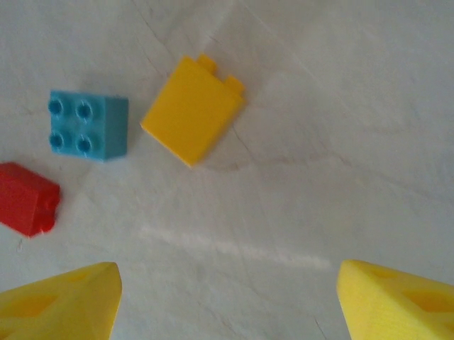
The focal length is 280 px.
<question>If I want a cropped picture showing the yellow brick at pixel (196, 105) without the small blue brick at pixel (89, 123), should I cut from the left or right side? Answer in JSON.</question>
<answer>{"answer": "left"}</answer>
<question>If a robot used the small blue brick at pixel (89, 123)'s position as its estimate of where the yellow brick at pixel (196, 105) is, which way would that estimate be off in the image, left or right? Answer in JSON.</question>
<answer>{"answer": "left"}</answer>
